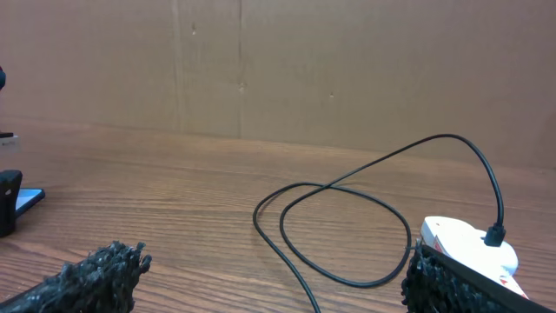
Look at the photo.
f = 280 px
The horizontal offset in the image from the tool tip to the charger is 0.089m right.
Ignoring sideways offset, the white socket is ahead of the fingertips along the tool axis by 0.150m.
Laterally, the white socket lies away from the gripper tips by 0.195m right.
